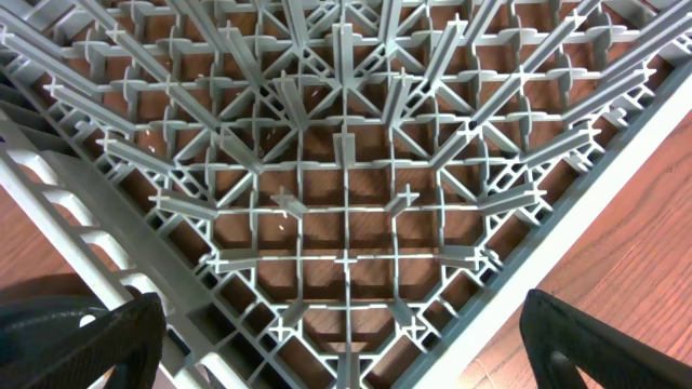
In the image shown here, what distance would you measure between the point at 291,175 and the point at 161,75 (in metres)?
0.131

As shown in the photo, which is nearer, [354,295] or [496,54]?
[354,295]

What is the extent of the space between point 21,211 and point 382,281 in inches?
12.76

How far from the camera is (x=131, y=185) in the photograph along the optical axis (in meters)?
0.300

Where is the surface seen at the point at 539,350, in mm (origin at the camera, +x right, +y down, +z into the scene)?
(50, 40, 88)

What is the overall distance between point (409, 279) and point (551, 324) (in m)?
0.210

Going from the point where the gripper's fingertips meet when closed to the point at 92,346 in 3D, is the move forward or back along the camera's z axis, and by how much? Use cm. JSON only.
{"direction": "back", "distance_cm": 2.9}

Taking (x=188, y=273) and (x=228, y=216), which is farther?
(x=228, y=216)

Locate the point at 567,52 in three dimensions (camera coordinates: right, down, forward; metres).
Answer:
(0.200, -0.125, 0.310)

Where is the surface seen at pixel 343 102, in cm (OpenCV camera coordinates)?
(0.0, -7.7, 29.7)

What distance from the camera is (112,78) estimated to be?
31.9cm

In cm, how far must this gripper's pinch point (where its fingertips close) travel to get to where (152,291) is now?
18.2

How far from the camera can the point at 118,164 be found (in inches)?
11.56

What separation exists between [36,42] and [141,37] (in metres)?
0.078

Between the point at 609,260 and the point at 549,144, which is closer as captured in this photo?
the point at 549,144

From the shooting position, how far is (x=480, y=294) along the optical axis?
275mm

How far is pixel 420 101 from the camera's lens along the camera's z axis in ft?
0.969

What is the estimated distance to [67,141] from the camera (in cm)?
29.5

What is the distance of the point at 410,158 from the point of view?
0.300 meters

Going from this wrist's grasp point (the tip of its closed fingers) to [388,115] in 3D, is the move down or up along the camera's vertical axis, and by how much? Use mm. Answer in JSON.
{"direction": "up", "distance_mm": 96}

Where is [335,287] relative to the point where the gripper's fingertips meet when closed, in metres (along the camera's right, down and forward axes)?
(-0.006, 0.044, 0.195)

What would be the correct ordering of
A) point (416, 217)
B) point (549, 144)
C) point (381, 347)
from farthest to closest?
point (416, 217) → point (381, 347) → point (549, 144)

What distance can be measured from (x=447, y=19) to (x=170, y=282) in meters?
0.317

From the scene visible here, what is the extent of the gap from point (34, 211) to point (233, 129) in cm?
14.7

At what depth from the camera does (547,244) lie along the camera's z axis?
26.4cm

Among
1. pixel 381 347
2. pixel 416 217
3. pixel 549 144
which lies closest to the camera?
pixel 549 144

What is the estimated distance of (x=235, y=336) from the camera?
26.3cm
